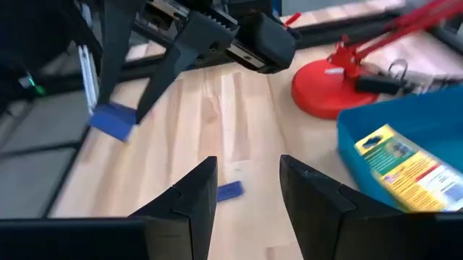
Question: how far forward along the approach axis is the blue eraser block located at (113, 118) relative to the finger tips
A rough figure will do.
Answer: Around 1 in.

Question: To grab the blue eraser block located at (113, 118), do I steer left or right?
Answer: Left.

